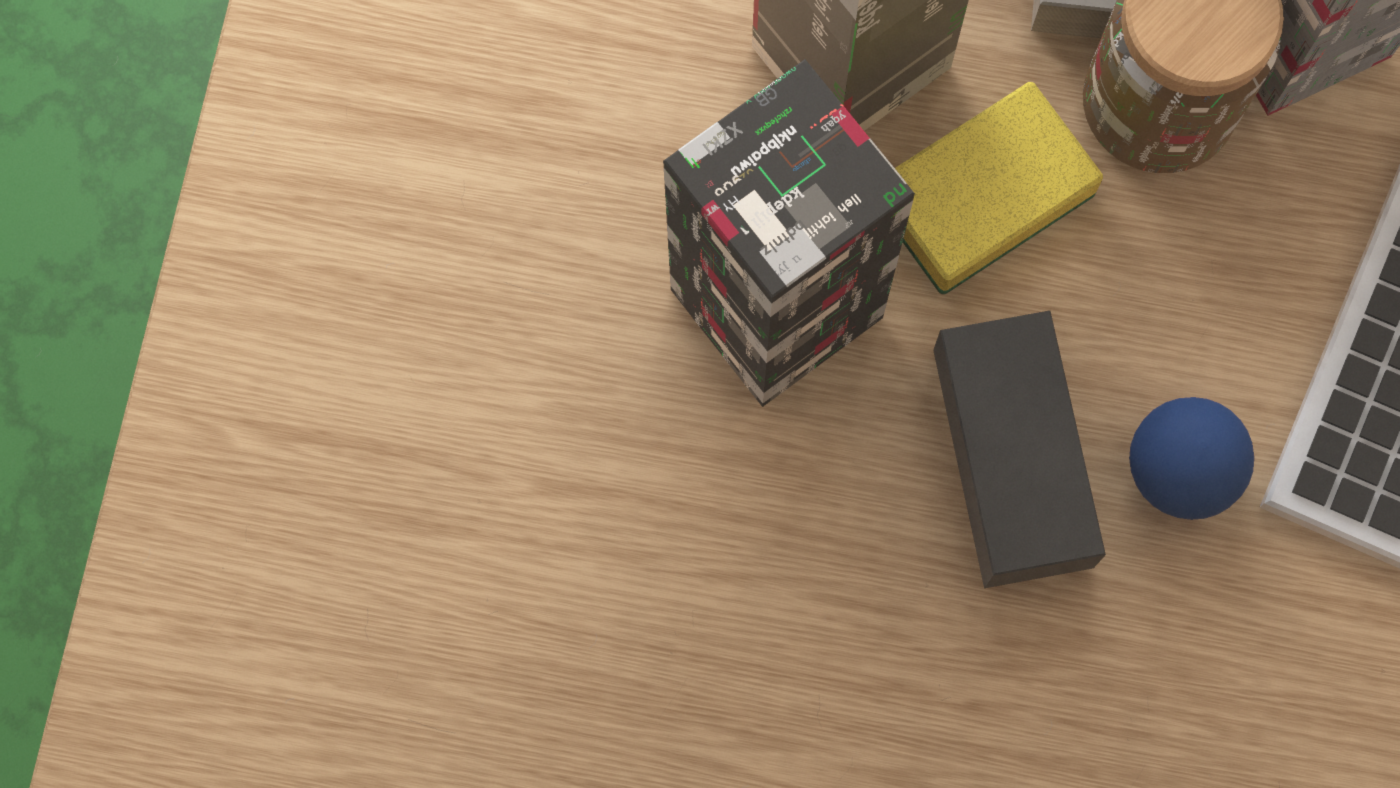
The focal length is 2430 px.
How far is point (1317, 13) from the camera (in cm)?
108.2
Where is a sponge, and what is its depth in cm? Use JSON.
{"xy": [993, 186], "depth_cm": 115.6}
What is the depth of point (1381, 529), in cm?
112.6
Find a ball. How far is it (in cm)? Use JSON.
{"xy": [1191, 458], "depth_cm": 109.5}
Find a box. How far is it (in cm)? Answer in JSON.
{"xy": [784, 231], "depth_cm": 98.0}
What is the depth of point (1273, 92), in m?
1.171
